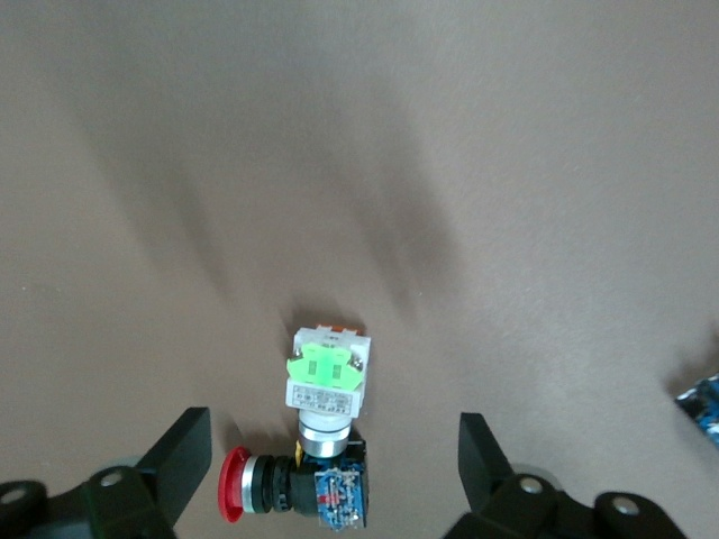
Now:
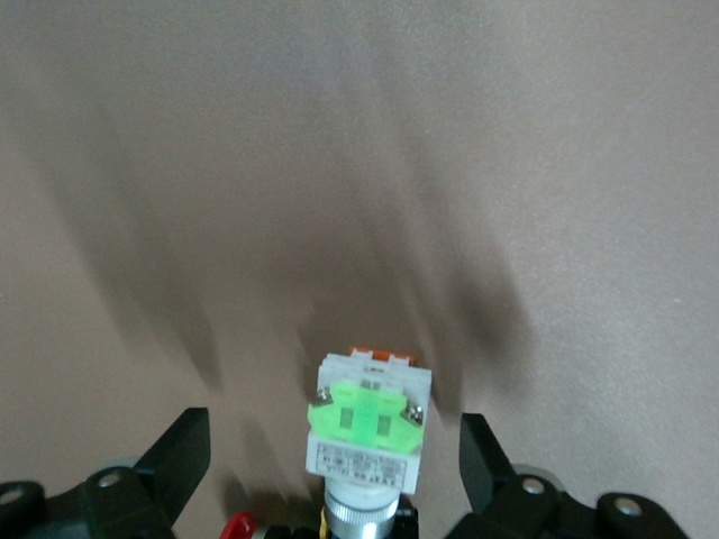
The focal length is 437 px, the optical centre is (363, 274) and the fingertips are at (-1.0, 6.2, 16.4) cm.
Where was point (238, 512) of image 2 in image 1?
[235, 447]
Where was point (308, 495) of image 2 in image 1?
[287, 433]
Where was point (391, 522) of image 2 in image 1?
[345, 443]
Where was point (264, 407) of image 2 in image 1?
[255, 367]
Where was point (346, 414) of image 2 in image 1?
[312, 365]
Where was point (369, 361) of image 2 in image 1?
[328, 332]
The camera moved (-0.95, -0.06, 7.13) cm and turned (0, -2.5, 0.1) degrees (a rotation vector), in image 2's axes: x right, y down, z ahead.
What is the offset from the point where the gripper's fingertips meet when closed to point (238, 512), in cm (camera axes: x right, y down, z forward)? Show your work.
In image 1: (235, 447)
Lens distortion: small
With the camera's turn undone = (235, 447) rotated by (0, 2.5, -0.1) degrees = (256, 445)
Shift in y = 445 - 512 = -67 px
Pixels from centre = 445 - 274 = 171 px
Depth = (focal length * move down - pixels from centre * move ahead) / shift = (437 * (-0.06) - 171 * 7.13) / (-67) = (-26.22 - 1219.23) / (-67) = -1245.45 / (-67) = 18.6 cm
Right of the camera = (x - centre x) * depth / focal length = (238 - 363) * 18.6 / 437 = -5.3 cm
Down from the camera = (y - centre y) * depth / focal length = (512 - 274) * 18.6 / 437 = 10.1 cm
From the fingertips = (right, down, depth) - fingertips = (-5.3, 10.1, 18.6) - (-1.0, 6.2, 16.4) = (-4.3, 3.9, 2.2) cm
Would the fingertips close on that exact spot? no
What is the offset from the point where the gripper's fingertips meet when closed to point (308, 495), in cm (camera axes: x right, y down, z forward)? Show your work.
In image 1: (287, 433)
Lens distortion: small
With the camera's turn undone = (287, 433) rotated by (0, 2.5, -0.1) degrees = (307, 432)
Shift in y = 432 - 495 = -63 px
Pixels from centre = 432 - 274 = 158 px
Depth = (focal length * move down - pixels from centre * move ahead) / shift = (437 * (-0.06) - 158 * 7.13) / (-63) = (-26.22 - 1126.54) / (-63) = -1152.76 / (-63) = 18.3 cm
Right of the camera = (x - centre x) * depth / focal length = (308 - 363) * 18.3 / 437 = -2.3 cm
Down from the camera = (y - centre y) * depth / focal length = (495 - 274) * 18.3 / 437 = 9.3 cm
From the fingertips = (right, down, depth) - fingertips = (-2.3, 9.3, 18.3) - (-1.0, 6.2, 16.4) = (-1.3, 3.1, 1.9) cm
Would the fingertips close on that exact spot? no
